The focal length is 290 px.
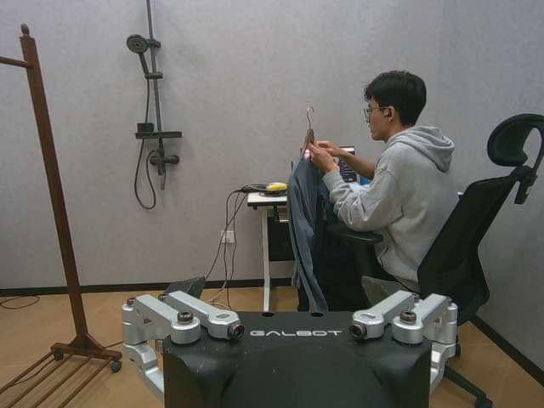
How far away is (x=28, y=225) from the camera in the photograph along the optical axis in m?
1.966

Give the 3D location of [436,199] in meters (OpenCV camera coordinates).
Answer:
(0.566, -0.015, 0.987)

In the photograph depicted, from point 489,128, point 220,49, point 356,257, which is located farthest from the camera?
point 220,49

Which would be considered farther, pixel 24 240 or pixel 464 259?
pixel 24 240

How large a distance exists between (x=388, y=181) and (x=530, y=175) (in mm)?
407

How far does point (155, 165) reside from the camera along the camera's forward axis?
1856 mm

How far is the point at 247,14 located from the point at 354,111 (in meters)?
0.876

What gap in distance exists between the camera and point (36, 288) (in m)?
2.043

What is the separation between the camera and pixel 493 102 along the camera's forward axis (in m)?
1.426

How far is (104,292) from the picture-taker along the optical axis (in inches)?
80.68

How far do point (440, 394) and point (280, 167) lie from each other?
139.2cm

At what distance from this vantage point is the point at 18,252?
1.999 meters

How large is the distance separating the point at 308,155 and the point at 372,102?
1.021 ft

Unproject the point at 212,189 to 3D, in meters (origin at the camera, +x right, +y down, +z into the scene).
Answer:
(-0.372, -0.090, 1.920)

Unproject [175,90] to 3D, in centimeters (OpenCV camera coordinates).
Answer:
(-58.6, -70.4, 181.0)

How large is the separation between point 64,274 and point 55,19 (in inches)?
64.39

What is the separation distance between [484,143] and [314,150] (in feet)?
3.157

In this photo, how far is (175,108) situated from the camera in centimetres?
182.8

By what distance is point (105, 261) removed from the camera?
2.000m

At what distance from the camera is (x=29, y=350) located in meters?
1.534

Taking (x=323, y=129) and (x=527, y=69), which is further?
(x=323, y=129)

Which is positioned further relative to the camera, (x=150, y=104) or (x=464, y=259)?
(x=150, y=104)

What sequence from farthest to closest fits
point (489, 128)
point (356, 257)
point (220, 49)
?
point (220, 49), point (489, 128), point (356, 257)
